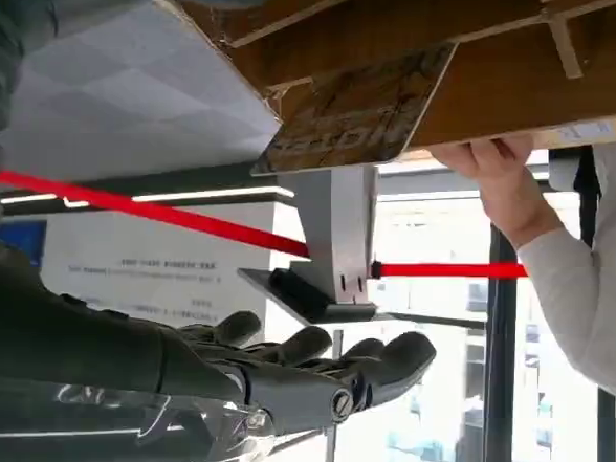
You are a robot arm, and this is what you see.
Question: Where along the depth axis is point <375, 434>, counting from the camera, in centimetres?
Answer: 390.0 cm.

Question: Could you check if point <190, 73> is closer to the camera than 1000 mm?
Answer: No.

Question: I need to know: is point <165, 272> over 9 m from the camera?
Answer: No.

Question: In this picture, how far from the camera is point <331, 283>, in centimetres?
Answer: 131.4 cm.

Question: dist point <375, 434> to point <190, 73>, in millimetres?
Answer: 3268 mm.

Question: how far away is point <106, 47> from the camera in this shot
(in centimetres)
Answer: 194.3 cm.

